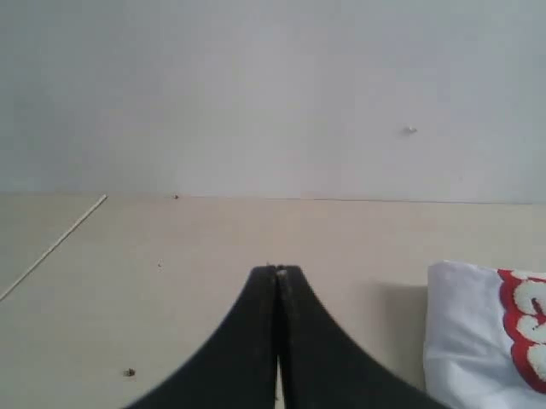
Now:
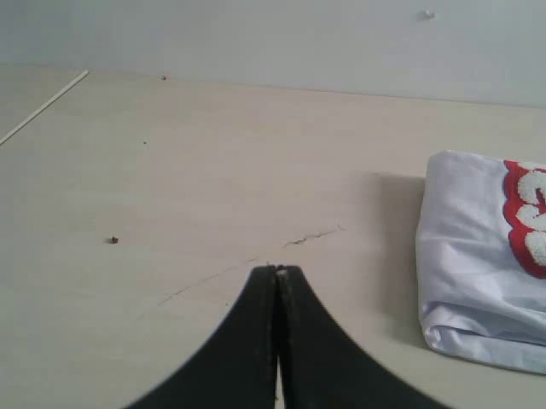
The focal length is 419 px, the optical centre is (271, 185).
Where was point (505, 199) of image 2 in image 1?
[504, 311]
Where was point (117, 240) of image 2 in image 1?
[134, 373]
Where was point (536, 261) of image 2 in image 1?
[539, 377]
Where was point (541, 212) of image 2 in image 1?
[540, 323]
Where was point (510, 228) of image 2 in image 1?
[512, 342]
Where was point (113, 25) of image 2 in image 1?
[131, 155]
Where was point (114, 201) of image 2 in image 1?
[130, 329]
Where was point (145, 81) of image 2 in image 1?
[159, 200]
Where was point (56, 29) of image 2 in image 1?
[79, 160]
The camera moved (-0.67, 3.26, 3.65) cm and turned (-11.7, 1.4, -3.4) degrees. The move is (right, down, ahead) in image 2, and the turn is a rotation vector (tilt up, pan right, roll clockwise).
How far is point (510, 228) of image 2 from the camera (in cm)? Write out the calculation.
Match in image 1: (512, 342)
Lens distortion: small
With the camera's turn undone = (512, 342) rotated by (11.7, -1.4, 3.4) degrees = (479, 261)
Parallax in y = 261 - 228 = 33 px
Pixels from centre = 261 - 185 = 76 px
Depth = (focal length × move down - pixels from centre × move ahead) / parallax = (419 × 3.26 - 76 × 3.65) / 33 = (1365.94 - 277.4) / 33 = 1088.54 / 33 = 33.0 cm
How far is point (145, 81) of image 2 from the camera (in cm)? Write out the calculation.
Match in image 1: (159, 200)
Lens distortion: small
With the camera's turn undone = (159, 200) rotated by (11.7, -1.4, 3.4) degrees = (148, 106)
Parallax in y = 106 - 81 = 25 px
Pixels from centre = 106 - 185 = -79 px
Depth = (focal length × move down - pixels from centre × move ahead) / parallax = (419 × 3.26 - (-79) × 3.65) / 25 = (1365.94 - (-288.35)) / 25 = 1654.29 / 25 = 66.2 cm
